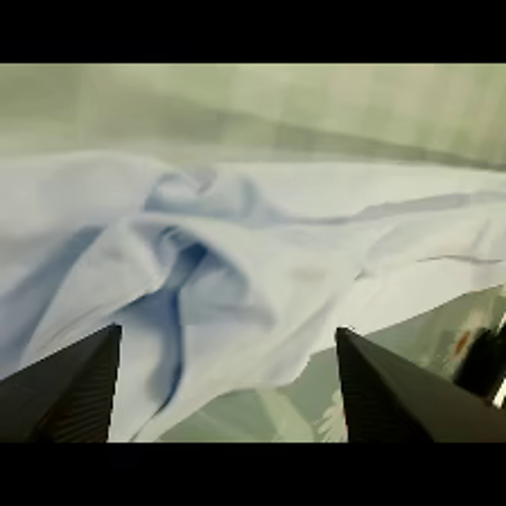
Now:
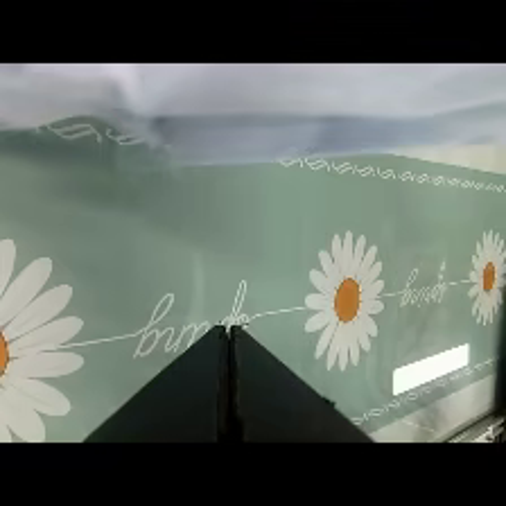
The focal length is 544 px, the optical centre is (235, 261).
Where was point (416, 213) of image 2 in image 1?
[425, 322]
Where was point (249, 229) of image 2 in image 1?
[296, 387]
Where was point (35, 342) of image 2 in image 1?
out of view
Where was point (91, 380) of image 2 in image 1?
out of view
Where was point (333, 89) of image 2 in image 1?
[395, 252]
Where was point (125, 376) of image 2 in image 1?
out of view
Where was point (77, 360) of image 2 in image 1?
out of view
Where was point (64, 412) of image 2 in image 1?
out of view
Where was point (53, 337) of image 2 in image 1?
out of view
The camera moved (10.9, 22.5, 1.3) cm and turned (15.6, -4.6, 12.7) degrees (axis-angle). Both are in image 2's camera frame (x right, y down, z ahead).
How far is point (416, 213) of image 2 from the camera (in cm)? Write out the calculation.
Match in image 1: (425, 322)
Lens distortion: small
Without the rotation = (425, 322) rotated by (-15.6, 4.6, -12.7) degrees = (516, 430)
Shift in y = 430 - 213 = 217 px
Pixels from centre = 430 - 261 = 169 px
Depth = (focal length · move down - pixels from centre · move ahead) / shift = (544 · 22.5 - 169 · 1.3) / 217 = (12240 - 219.7) / 217 = 12020.3 / 217 = 55.4 cm
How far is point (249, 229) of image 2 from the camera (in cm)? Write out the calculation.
Match in image 1: (296, 387)
Lens distortion: small
Without the rotation = (296, 387) rotated by (-15.6, 4.6, -12.7) degrees = (397, 536)
Shift in y = 536 - 229 = 307 px
Pixels from centre = 536 - 261 = 275 px
Depth = (focal length · move down - pixels from centre · move ahead) / shift = (544 · 22.5 - 275 · 1.3) / 307 = (12240 - 357.5) / 307 = 11882.5 / 307 = 38.7 cm
